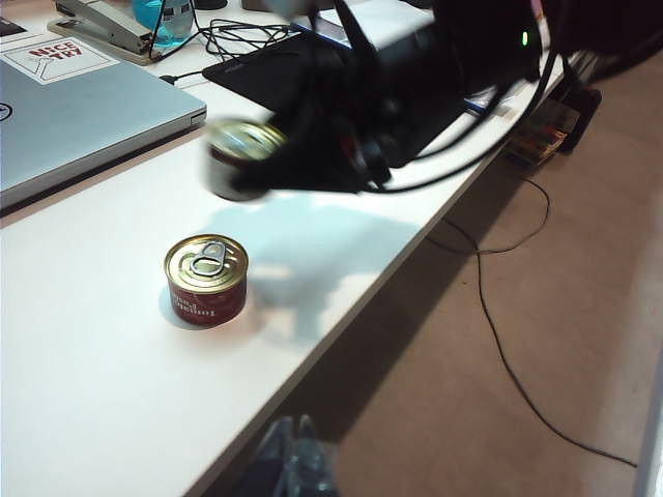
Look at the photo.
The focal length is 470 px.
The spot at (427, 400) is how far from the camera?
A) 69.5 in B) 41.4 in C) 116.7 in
B
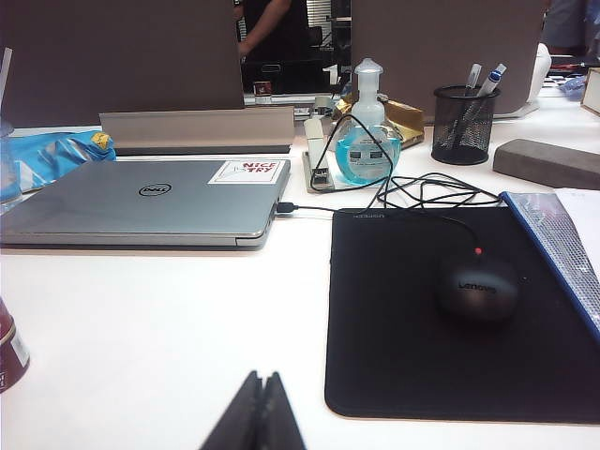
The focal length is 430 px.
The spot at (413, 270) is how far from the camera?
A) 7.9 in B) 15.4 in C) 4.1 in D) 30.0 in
B
